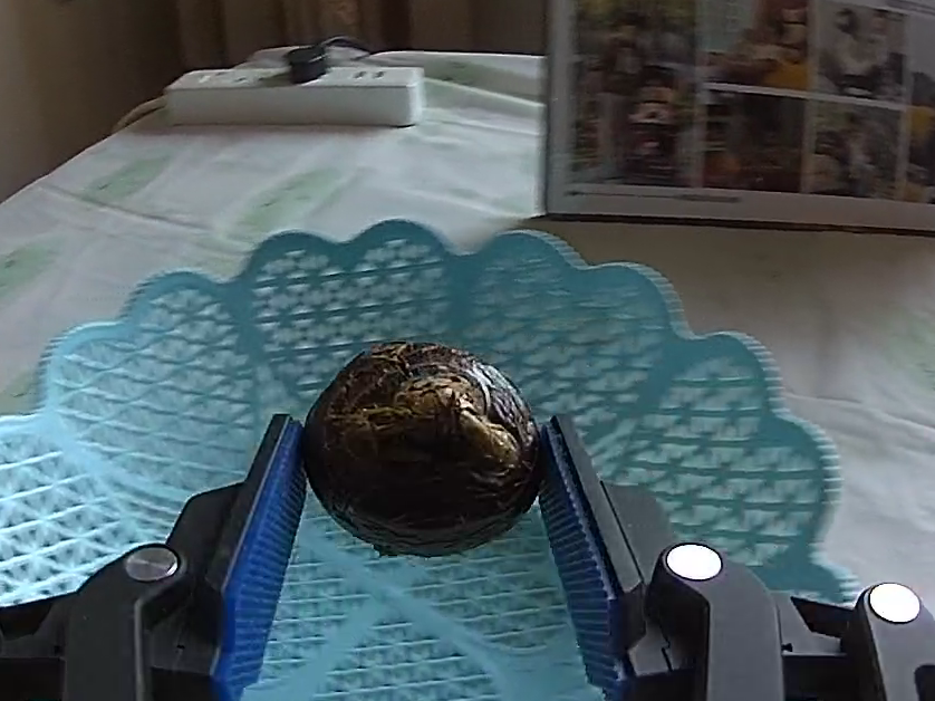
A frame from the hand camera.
<question>the dark brown fruit at [421, 450], width</question>
<answer>0.040 metres</answer>
<question>What distance is the dark brown fruit at [421, 450] from the camera at?</question>
<answer>0.105 metres</answer>
